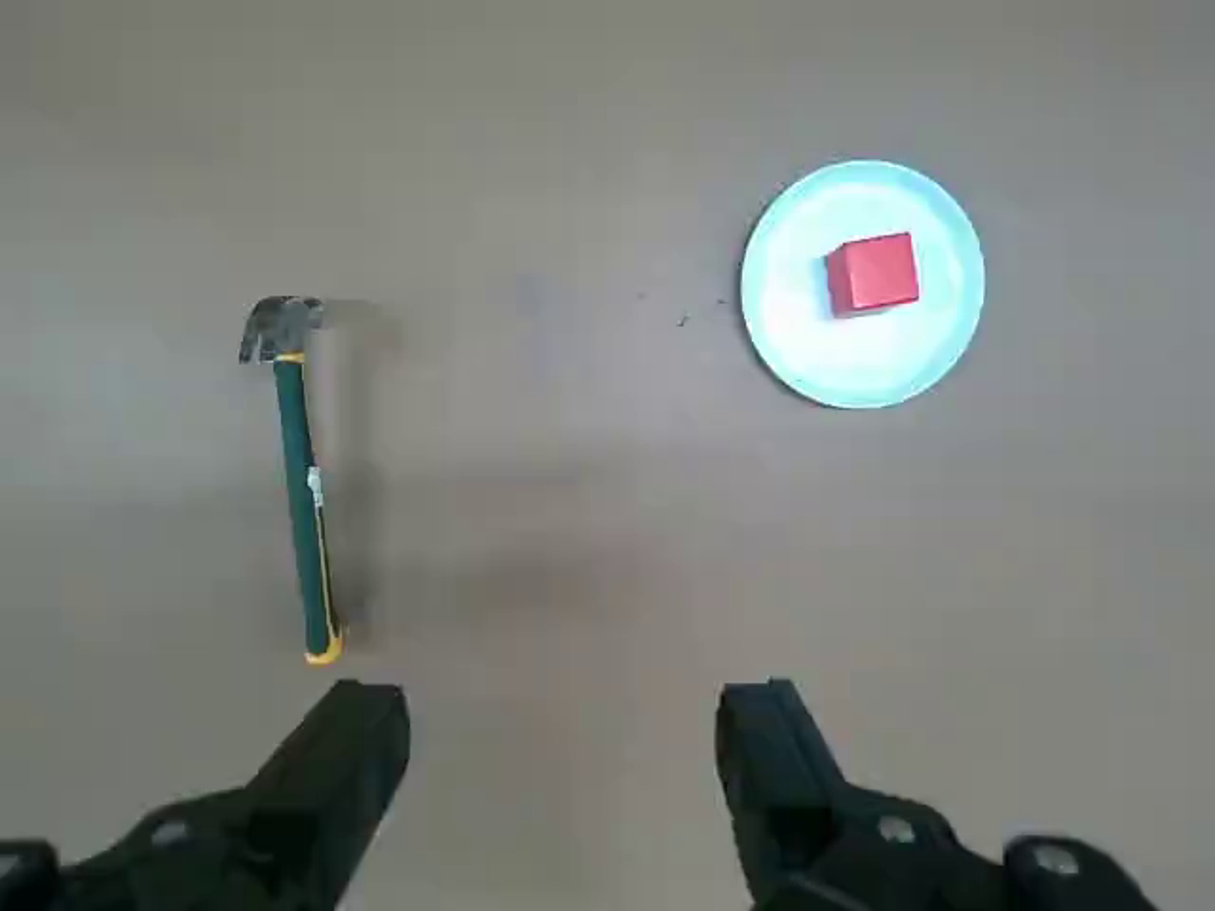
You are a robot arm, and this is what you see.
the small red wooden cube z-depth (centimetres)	52.0
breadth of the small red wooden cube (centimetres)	5.9
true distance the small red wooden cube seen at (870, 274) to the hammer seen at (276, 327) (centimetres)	41.5
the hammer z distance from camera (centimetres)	49.8
